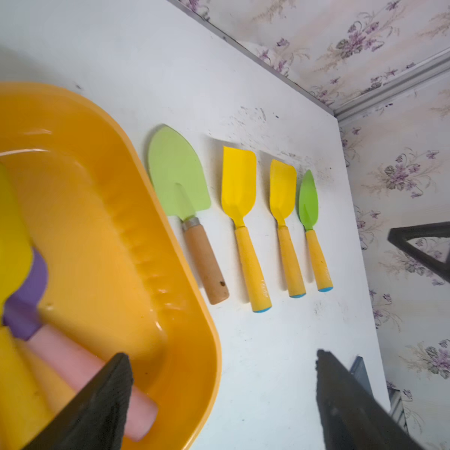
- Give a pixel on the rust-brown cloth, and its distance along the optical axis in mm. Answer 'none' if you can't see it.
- none
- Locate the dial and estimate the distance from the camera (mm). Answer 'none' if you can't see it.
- none
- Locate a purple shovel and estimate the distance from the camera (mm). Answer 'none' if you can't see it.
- column 57, row 347, 176 millimeters
